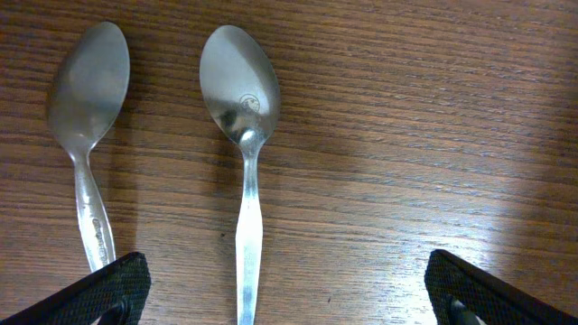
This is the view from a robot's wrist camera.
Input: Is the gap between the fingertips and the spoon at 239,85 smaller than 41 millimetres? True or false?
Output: false
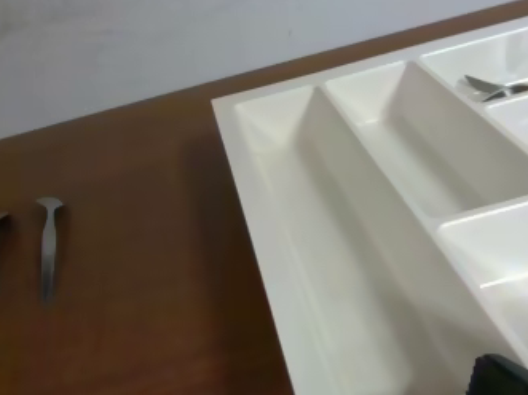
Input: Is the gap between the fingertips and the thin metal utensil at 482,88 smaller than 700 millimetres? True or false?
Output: true
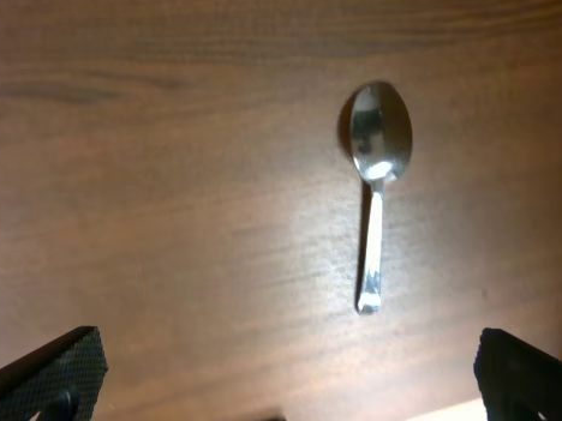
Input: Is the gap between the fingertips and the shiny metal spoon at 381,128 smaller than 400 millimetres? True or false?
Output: true
